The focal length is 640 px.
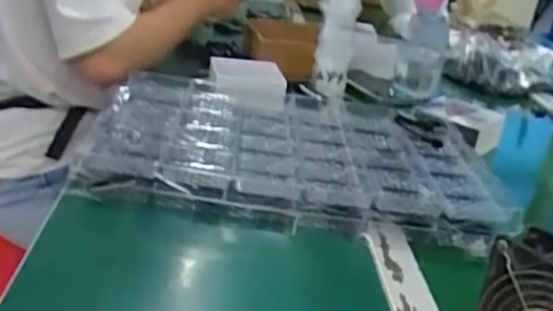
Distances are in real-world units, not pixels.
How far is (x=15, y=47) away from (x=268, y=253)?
2.078 ft

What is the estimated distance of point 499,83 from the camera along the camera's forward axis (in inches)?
52.78

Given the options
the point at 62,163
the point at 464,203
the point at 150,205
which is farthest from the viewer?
the point at 62,163

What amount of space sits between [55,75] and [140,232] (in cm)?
48.7

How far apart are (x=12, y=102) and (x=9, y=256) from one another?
270 mm

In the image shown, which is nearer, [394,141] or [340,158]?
[340,158]

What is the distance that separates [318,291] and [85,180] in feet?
0.804

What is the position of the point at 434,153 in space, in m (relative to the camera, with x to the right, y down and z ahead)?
(0.203, -0.002, 0.827)

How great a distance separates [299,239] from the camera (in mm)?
615

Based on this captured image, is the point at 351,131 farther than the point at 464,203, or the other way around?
the point at 351,131

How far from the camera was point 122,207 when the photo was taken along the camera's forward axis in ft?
2.070

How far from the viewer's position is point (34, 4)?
3.224ft

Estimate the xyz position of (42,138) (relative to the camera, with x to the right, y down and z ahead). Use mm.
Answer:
(-385, -28, 1047)

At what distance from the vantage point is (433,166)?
0.779 m

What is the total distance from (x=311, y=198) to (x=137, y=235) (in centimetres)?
17.4

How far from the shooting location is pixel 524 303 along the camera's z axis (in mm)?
432

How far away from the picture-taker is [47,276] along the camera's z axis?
2.160 ft

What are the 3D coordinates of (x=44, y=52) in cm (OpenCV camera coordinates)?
(-36.6, -16.3, 100.3)

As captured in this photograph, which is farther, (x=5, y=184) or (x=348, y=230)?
(x=5, y=184)

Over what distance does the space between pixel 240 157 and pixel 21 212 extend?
53.6 cm

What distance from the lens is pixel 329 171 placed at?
70.5cm

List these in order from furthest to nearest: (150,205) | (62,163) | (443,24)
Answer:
1. (443,24)
2. (62,163)
3. (150,205)

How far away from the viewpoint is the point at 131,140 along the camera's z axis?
70.6cm
